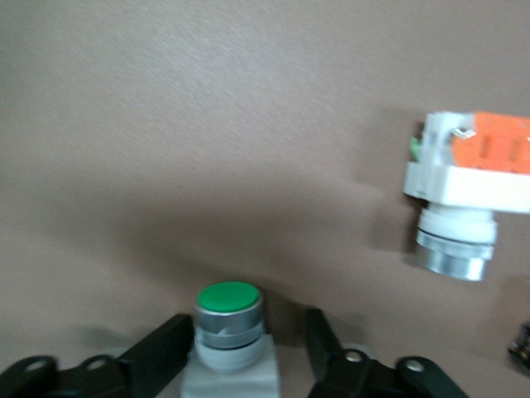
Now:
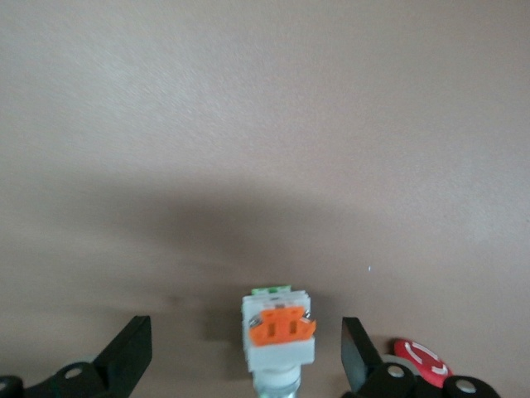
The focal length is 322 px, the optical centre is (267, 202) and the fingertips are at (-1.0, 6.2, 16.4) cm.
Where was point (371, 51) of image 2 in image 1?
out of view
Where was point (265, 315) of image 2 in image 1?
[480, 124]
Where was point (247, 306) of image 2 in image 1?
[438, 119]
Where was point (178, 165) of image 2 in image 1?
out of view
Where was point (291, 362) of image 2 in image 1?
[497, 205]
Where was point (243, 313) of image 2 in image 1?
[430, 131]
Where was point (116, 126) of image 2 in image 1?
out of view
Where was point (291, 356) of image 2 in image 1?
[501, 193]
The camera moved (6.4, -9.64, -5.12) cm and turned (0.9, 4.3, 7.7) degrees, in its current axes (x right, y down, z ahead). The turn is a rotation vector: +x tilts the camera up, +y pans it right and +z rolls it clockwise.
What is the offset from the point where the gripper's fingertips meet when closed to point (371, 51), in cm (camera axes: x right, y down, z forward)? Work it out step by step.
Same point in image 1: out of view, so can't triangulate
Estimated depth: about 18.5 cm
Right of the camera = (x - centre x) * depth / focal length = (371 - 267) * 18.5 / 322 = 6.0 cm
Down from the camera = (y - centre y) * depth / focal length = (51 - 202) * 18.5 / 322 = -8.7 cm
From the fingertips = (right, down, depth) - fingertips = (6.0, -8.7, 18.5) - (-1.0, 6.2, 16.4) = (7.0, -14.9, 2.1) cm
Between the fingers? no
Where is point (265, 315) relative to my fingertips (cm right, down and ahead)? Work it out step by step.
Same point in image 1: (480, 124)
Lens distortion: small
Corrected for the turn = (480, 124) rotated by (-0.9, -4.3, -7.7) degrees = (435, 108)
Shift in y = 108 - 315 = -207 px
Pixels from centre = 108 - 202 = -94 px
Depth = (focal length * move down - pixels from centre * move ahead) / shift = (322 * (-9.64) - (-94) * (-5.12)) / (-207) = (-3104.08 - 481.28) / (-207) = -3585.36 / (-207) = 17.3 cm
Right of the camera = (x - centre x) * depth / focal length = (265 - 267) * 17.3 / 322 = -0.1 cm
Down from the camera = (y - centre y) * depth / focal length = (315 - 202) * 17.3 / 322 = 6.1 cm
From the fingertips = (right, down, depth) - fingertips = (-0.1, 6.1, 17.3) - (-1.0, 6.2, 16.4) = (0.9, -0.1, 0.9) cm
Between the fingers? maybe
